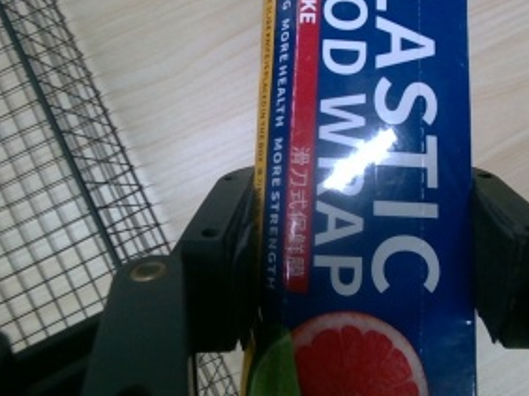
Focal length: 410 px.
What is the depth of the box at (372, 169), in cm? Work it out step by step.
Actual size ≈ 4.4 cm
Endpoints: (257, 172), (469, 167)
Size in pixels = √((469 - 257)² + (172 - 167)²) = 212 px
Depth = focal length × actual size / size in pixels = 410 × 4.4 / 212 = 8.5 cm
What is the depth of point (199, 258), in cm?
7.0
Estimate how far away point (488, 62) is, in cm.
26.7
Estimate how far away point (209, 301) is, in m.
0.07
